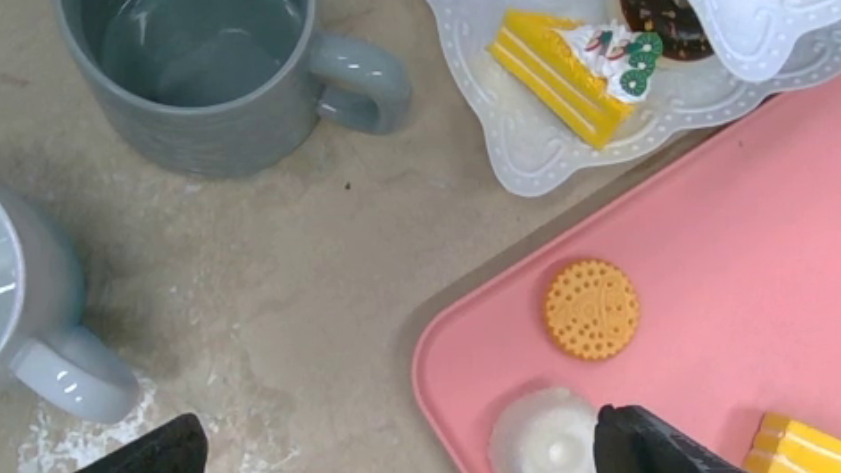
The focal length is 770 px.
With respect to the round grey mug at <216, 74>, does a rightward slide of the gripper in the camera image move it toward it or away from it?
away from it

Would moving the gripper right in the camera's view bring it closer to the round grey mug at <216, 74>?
no

